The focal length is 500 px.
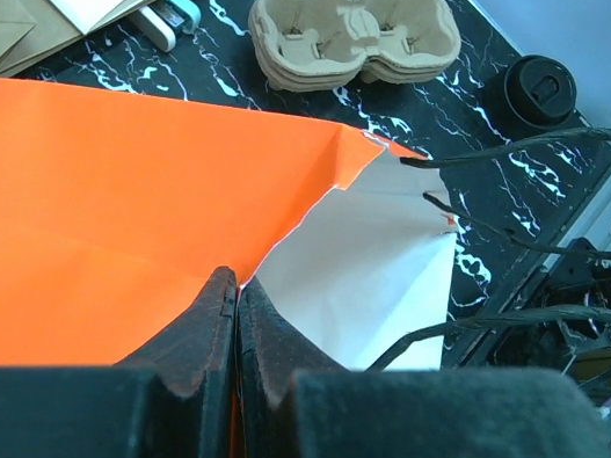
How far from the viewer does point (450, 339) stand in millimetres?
515

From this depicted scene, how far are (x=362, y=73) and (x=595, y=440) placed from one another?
1.794 feet

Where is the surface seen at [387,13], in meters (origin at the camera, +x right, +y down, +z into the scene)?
(0.086, -0.228, 0.539)

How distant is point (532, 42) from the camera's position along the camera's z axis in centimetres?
67.1

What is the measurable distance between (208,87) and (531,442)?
0.492 metres

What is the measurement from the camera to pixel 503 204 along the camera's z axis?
23.11 inches

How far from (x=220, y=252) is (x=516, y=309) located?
1.533ft

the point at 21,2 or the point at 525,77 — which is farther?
the point at 525,77

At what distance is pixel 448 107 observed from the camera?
23.41 inches

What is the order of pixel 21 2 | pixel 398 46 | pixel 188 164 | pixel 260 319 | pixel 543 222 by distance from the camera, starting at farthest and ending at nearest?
pixel 543 222, pixel 398 46, pixel 21 2, pixel 188 164, pixel 260 319

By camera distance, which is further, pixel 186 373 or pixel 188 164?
pixel 188 164

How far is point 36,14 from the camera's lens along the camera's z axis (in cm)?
39.9

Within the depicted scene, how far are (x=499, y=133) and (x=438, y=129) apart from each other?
0.270ft

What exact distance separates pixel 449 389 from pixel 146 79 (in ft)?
1.590

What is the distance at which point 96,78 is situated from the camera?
44.5cm

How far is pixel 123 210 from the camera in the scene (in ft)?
0.592

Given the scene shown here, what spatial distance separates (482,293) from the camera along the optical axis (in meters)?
0.545

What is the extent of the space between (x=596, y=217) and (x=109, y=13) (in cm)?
58.5

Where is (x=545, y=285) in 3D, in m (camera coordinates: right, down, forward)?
(0.253, 0.060, 0.567)

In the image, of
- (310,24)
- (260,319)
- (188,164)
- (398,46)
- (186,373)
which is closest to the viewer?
(186,373)

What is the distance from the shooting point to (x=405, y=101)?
573 millimetres

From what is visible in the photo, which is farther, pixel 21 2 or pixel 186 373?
pixel 21 2

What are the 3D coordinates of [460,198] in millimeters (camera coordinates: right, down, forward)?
(166, -33, 567)
